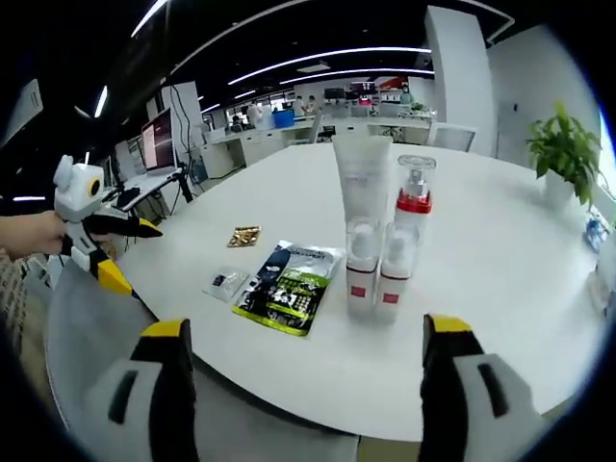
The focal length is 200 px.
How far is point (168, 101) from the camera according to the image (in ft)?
9.300

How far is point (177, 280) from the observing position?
32.2 cm

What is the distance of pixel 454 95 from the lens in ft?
4.881

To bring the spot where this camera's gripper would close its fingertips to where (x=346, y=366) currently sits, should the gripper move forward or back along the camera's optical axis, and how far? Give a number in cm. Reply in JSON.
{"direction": "forward", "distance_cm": 4.4}

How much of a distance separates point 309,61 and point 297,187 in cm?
532.8

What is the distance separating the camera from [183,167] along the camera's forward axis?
647 mm

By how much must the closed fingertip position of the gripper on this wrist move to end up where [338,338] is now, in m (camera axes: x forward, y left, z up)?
(0.074, -0.024, -0.066)

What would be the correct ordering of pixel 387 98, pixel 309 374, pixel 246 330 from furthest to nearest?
1. pixel 387 98
2. pixel 246 330
3. pixel 309 374

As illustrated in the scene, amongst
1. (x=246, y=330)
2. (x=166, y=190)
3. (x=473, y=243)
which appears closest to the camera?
(x=246, y=330)

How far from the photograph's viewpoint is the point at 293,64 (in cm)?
395.9

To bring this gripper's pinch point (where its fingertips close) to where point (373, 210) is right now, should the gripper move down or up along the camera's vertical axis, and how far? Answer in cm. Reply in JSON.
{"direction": "up", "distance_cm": 7.6}

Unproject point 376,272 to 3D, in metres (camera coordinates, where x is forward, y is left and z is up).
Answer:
(0.183, -0.067, -0.041)

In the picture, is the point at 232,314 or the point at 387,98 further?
the point at 387,98

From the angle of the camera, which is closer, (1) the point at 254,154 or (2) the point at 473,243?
(2) the point at 473,243

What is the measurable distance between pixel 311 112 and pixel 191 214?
17.009 feet

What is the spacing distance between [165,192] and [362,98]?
452.4cm

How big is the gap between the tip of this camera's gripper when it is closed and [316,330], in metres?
0.107

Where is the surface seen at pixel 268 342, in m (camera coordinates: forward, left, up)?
(0.209, 0.045, -0.132)

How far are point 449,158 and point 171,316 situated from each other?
1.073 m

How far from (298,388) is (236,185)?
2.300 ft

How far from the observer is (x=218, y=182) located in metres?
3.402

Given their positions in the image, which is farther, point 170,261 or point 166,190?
point 166,190

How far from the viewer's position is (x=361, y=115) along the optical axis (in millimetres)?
3610

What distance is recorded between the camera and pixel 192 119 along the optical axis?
3486 millimetres

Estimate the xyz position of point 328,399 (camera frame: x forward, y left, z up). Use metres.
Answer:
(0.142, -0.021, -0.164)

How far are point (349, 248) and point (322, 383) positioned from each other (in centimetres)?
14.0

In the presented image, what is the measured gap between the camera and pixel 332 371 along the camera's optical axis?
6.68 inches
